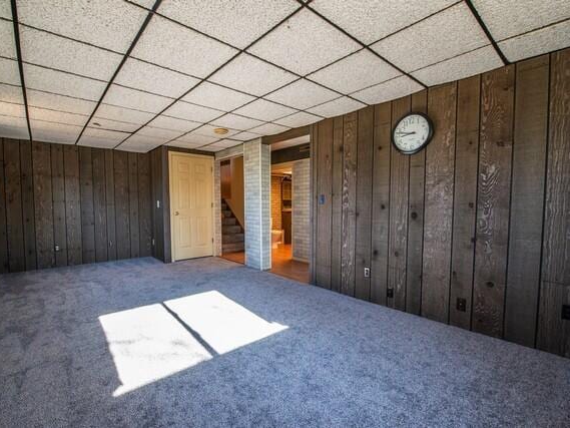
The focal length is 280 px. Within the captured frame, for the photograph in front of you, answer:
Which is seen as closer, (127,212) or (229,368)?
(229,368)

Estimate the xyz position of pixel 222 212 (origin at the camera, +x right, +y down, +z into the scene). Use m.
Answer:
(-1.77, -0.03, 7.90)

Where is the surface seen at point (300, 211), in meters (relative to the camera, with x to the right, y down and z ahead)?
(0.32, -0.04, 5.90)

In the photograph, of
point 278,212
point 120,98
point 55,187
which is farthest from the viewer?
point 278,212

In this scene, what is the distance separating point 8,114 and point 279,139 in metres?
3.55

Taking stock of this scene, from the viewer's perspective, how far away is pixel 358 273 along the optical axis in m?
3.48

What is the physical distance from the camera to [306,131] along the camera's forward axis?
13.5 feet

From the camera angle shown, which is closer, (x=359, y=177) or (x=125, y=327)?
(x=125, y=327)

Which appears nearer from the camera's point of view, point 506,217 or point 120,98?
point 506,217

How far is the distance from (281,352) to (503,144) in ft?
8.30

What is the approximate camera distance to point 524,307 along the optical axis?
7.58 ft

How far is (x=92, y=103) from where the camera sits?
3098mm

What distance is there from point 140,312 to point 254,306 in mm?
1240

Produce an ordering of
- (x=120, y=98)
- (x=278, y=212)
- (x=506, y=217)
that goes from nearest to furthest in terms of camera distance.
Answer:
(x=506, y=217) < (x=120, y=98) < (x=278, y=212)

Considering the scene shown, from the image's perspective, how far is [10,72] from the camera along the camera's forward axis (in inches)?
92.2

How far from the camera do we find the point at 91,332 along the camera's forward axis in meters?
2.55

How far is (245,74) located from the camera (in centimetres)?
243

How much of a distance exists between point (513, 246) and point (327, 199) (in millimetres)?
2051

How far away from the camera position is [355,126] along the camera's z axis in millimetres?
3443

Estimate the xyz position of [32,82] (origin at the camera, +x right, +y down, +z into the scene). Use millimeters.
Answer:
(-2312, -1201, 2537)

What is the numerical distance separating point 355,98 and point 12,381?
371 cm

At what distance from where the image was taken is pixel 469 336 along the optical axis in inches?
97.8

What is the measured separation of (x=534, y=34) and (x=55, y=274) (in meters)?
6.64
